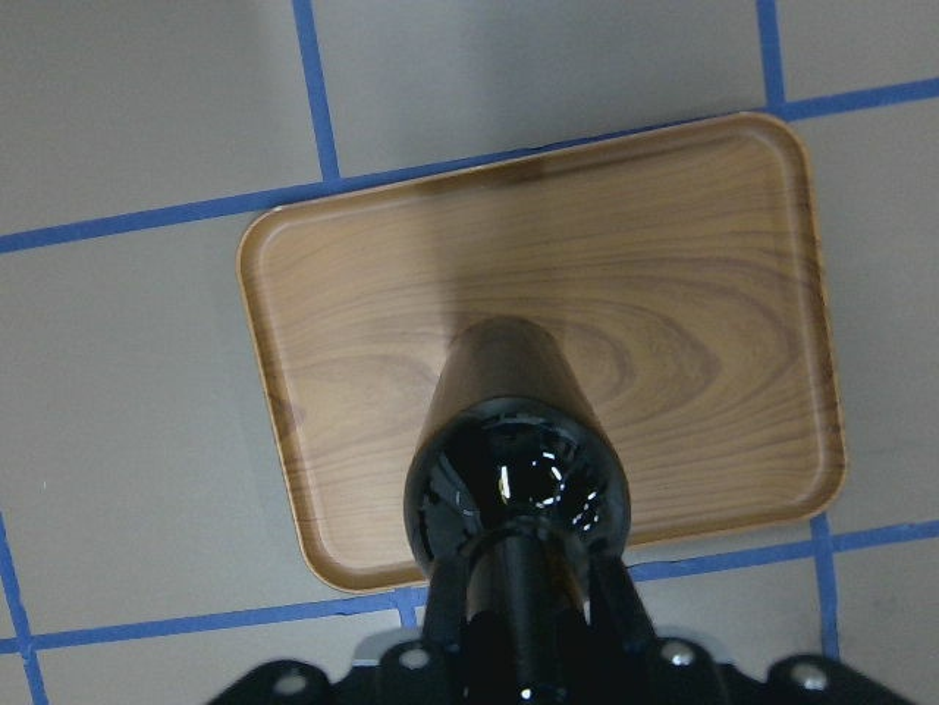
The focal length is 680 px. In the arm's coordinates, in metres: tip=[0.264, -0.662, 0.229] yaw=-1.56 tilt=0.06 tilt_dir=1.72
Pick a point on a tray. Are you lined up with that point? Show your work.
Tray: pixel (660, 248)
Going straight down, the gripper lands at: (526, 598)
Gap right in the image ≈ 0.078 m
Gap up in the image ≈ 0.090 m
Image right, in the arm's axes = (cos(yaw), sin(yaw)) = (cos(-1.56), sin(-1.56)) = (0.011, -1.000)
Image up, in the arm's axes = (-sin(yaw), cos(yaw)) = (1.000, 0.011)
Move = gap right · image right + gap up · image up = 0.078 · (0.011, -1.000) + 0.090 · (1.000, 0.011) = (0.091, -0.077) m
New position = tip + move = (0.264, -0.662) + (0.091, -0.077) = (0.355, -0.739) m
Length of the move = √(0.091² + (-0.077)²) = 0.119 m
Lined up (within 0.02 m)? 0.119 ≥ 0.02, so no
